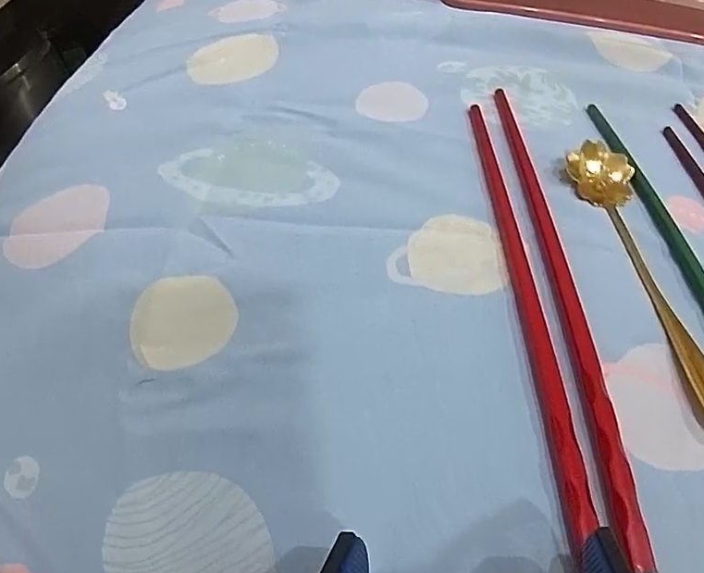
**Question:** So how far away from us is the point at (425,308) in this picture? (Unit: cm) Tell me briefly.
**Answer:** 16.9 centimetres or so.

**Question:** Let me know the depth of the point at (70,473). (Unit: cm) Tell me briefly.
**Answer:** About 14.4 centimetres from the camera.

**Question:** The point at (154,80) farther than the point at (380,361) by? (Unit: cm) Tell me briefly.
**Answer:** by 10.5 centimetres

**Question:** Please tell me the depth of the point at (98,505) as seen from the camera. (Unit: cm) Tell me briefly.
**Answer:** Maybe 13.8 centimetres.

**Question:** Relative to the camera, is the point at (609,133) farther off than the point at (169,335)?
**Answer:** Yes

